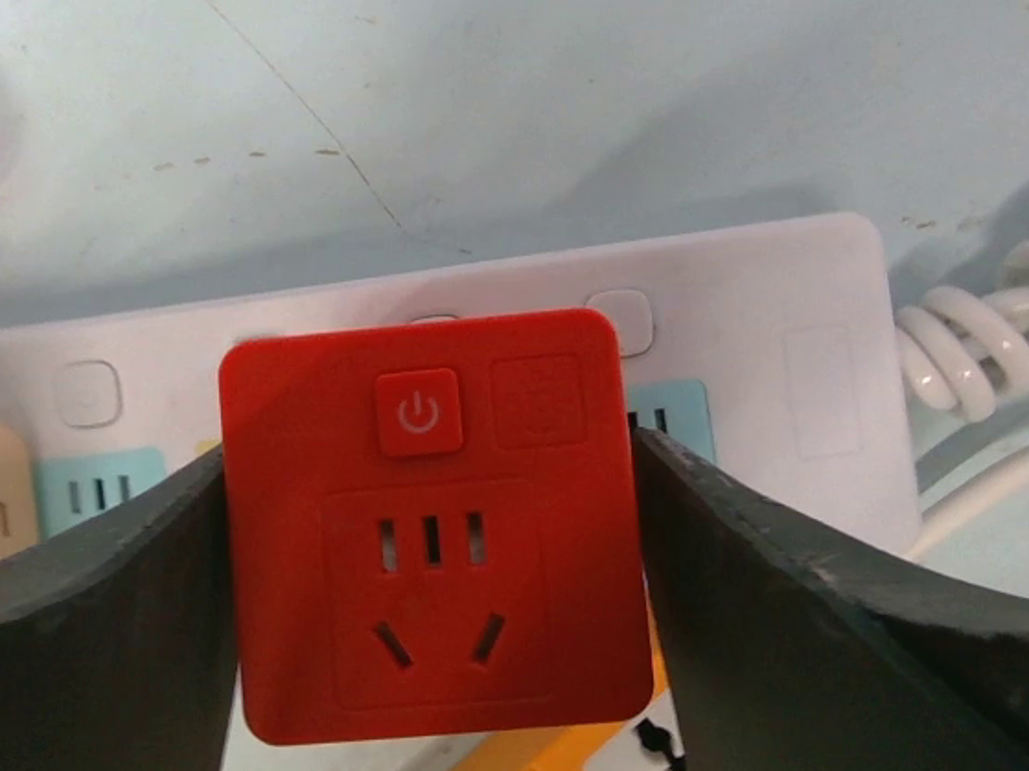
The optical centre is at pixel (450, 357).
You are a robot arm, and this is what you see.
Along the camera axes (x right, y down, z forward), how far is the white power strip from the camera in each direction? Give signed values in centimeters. (6.7, -0.9, 17.6)
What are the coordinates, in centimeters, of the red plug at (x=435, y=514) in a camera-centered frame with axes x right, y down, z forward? (-0.2, 2.2, 11.3)
